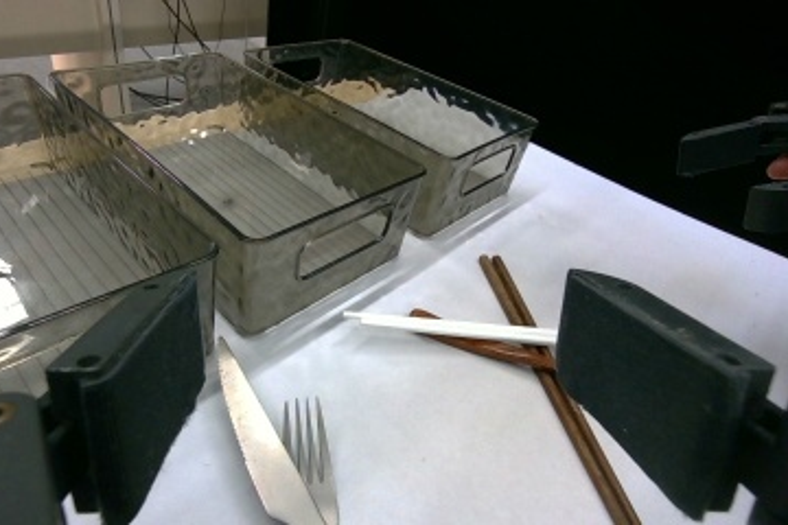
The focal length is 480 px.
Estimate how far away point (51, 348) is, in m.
0.19
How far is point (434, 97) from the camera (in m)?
0.51
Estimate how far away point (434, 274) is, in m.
0.37
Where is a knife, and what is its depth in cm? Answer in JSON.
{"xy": [283, 495], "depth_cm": 20.9}
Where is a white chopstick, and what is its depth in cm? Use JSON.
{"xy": [438, 327], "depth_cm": 30.7}
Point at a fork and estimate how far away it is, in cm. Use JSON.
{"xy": [309, 453], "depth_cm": 23.8}
